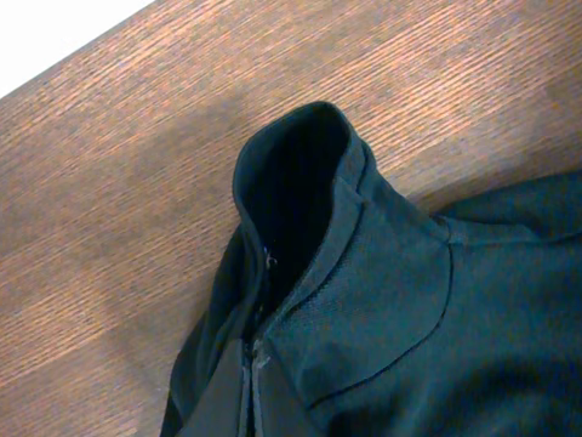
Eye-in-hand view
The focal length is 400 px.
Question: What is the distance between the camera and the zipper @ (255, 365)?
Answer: It's 7.7 centimeters away.

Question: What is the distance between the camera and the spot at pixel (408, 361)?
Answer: It's 20.4 centimeters away.

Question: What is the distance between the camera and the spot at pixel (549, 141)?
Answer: It's 20.7 centimeters away.

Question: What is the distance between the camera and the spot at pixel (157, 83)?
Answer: It's 21.2 centimeters away.

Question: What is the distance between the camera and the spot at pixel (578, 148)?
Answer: It's 20.6 centimeters away.

